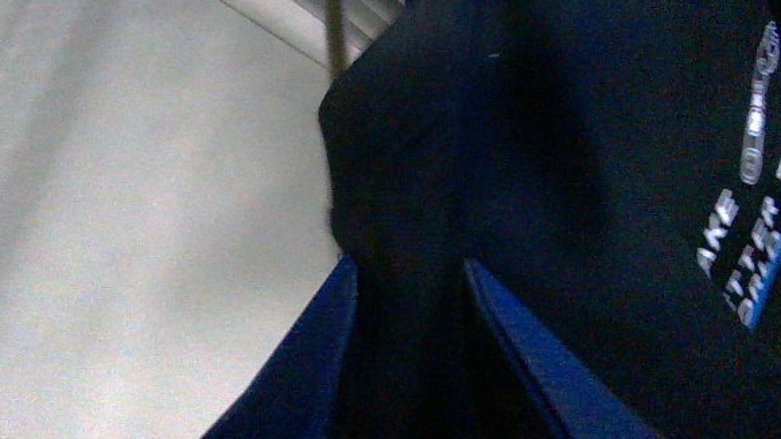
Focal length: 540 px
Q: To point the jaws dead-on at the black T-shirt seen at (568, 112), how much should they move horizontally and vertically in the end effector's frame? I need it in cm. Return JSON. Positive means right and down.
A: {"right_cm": 4.3, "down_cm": -1.4}
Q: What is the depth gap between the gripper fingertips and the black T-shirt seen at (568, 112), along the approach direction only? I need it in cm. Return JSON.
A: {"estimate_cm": 4.3}
